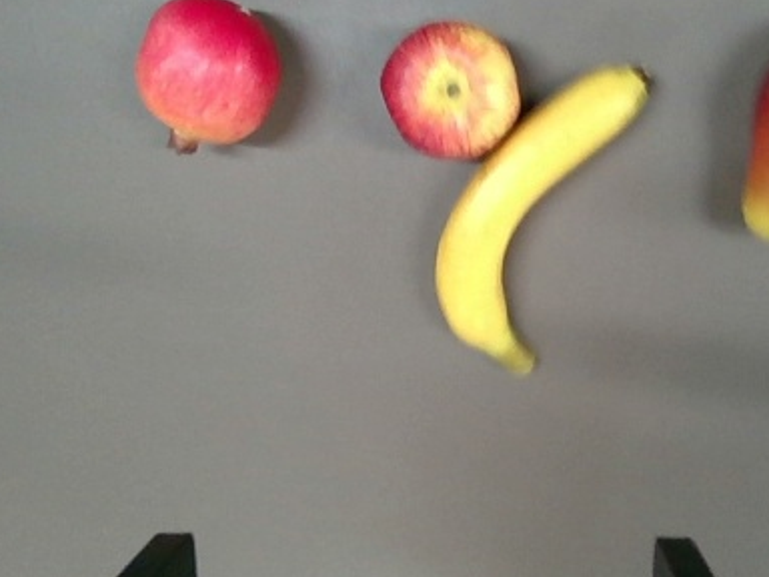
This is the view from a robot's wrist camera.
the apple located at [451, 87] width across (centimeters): 7.2
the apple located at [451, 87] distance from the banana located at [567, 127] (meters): 0.068
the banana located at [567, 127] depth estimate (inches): 16.5
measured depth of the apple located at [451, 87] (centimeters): 39.5
